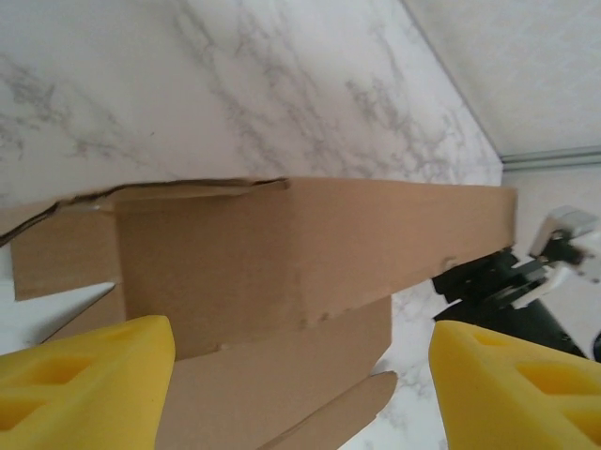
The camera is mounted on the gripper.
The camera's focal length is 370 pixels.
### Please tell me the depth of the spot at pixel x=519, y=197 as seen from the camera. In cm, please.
~81.8 cm

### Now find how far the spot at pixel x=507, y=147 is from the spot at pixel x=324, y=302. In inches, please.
~33.6 in

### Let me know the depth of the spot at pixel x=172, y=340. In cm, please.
~9.6 cm

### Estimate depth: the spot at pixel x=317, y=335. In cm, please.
~36.2 cm

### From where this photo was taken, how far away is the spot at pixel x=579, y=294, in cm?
~68.7 cm

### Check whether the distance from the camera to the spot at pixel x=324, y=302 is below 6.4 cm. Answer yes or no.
No

